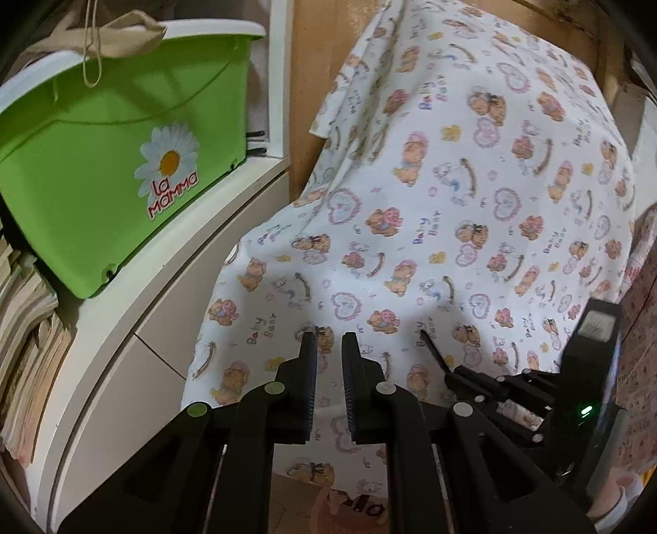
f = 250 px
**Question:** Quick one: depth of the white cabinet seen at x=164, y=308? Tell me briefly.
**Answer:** The camera is separated from the white cabinet seen at x=164, y=308 by 0.275m.

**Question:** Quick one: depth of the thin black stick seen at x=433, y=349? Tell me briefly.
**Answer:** The camera is separated from the thin black stick seen at x=433, y=349 by 0.233m.

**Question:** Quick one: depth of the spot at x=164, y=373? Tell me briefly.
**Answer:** The camera is separated from the spot at x=164, y=373 by 0.295m.

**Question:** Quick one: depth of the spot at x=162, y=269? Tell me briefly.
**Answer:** The camera is separated from the spot at x=162, y=269 by 0.256m.

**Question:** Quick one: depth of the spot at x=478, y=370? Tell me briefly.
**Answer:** The camera is separated from the spot at x=478, y=370 by 0.216m.

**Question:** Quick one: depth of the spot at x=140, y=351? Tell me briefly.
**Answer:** The camera is separated from the spot at x=140, y=351 by 0.243m.

